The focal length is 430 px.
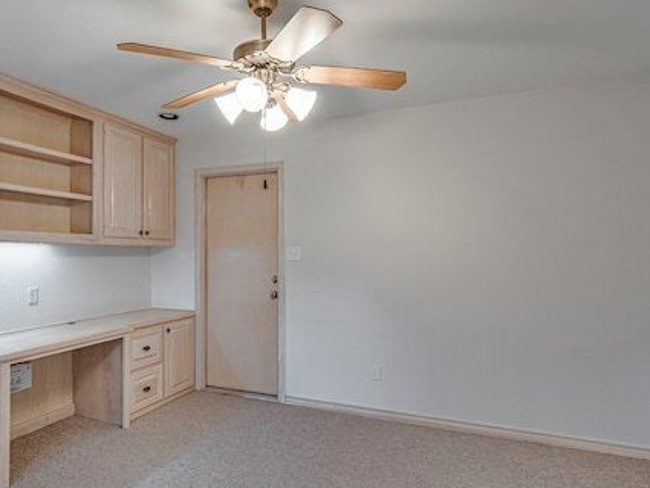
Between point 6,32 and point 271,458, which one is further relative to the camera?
point 271,458

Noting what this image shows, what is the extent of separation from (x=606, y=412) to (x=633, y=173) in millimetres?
1535

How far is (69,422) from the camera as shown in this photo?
124 inches

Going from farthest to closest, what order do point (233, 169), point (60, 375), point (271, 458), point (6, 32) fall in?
point (233, 169)
point (60, 375)
point (271, 458)
point (6, 32)

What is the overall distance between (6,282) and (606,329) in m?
4.03

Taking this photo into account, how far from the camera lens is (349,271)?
355cm

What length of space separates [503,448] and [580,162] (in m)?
1.95

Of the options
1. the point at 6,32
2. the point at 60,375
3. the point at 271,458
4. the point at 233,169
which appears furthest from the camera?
the point at 233,169

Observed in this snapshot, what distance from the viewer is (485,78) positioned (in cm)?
291

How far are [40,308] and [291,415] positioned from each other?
82.5 inches

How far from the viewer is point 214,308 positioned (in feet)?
13.3

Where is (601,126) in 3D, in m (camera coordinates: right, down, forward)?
(1.76, -0.75, 2.99)

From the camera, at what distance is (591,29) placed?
2.34 metres

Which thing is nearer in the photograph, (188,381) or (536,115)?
(536,115)

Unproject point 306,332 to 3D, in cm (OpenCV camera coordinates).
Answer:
(-17, 75, 366)

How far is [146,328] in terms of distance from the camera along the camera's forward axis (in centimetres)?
335

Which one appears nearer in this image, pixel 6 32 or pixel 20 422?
pixel 6 32

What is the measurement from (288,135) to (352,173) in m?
0.67

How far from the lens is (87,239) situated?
313 cm

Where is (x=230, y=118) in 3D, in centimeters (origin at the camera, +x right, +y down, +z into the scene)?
(-47, -61, 211)

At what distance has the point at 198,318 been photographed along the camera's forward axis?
13.1 feet

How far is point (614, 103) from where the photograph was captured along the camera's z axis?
2965 mm

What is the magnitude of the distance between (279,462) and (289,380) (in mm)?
1058
